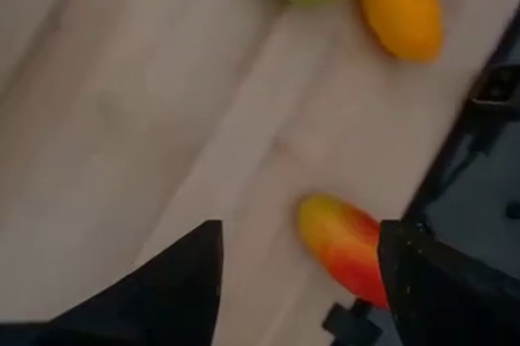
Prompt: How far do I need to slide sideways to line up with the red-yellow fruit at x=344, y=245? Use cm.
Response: Right by 5.0 centimetres.

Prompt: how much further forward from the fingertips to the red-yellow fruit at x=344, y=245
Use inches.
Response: 7.7 inches.

